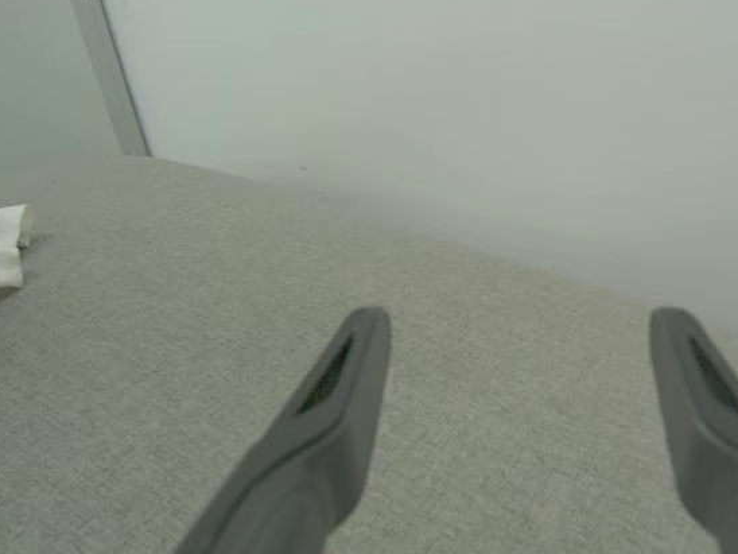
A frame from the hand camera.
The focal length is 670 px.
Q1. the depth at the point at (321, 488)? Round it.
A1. Looks like 8 centimetres.

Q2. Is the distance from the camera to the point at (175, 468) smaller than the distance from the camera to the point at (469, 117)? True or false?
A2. true

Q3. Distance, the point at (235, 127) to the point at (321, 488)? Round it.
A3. 72 centimetres

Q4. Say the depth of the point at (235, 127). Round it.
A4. Approximately 77 centimetres.

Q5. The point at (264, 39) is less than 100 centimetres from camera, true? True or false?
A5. true

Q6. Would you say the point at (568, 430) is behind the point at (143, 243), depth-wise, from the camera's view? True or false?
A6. false

